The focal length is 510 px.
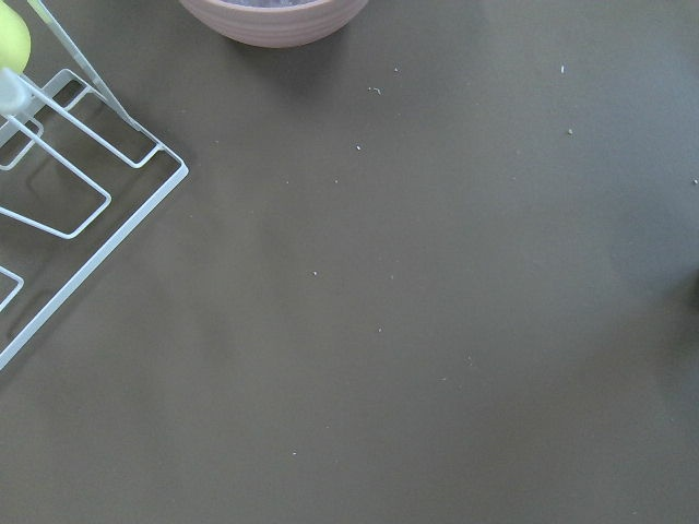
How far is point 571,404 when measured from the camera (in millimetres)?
382

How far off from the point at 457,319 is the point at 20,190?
1.160 feet

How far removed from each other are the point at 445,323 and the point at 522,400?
0.080 metres

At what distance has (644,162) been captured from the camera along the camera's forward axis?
1.402 ft

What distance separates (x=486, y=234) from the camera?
40.7 centimetres

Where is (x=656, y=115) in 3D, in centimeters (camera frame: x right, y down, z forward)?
(26.5, -13.0, 43.8)

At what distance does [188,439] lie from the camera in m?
0.362

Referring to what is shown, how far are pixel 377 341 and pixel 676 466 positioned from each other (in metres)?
0.241

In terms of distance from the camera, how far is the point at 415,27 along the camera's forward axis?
443mm

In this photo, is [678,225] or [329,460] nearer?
[329,460]

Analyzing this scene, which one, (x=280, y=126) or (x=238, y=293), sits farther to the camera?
(x=280, y=126)

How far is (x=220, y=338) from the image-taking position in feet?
1.242

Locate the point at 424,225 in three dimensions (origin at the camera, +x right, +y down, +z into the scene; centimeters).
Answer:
(5.9, -3.2, 40.6)

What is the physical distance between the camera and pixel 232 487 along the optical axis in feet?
1.172

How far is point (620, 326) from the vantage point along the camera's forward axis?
15.60 inches

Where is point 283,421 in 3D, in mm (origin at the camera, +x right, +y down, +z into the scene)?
(-48, 114, 368)

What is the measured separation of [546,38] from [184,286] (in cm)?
37.5

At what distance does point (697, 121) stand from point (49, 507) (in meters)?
0.593

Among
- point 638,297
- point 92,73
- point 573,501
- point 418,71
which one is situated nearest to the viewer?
point 92,73

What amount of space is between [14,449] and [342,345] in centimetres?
24.2

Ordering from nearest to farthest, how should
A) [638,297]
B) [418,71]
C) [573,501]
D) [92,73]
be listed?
1. [92,73]
2. [573,501]
3. [638,297]
4. [418,71]

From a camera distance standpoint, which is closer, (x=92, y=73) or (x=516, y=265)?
(x=92, y=73)

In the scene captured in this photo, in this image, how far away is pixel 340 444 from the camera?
367 mm
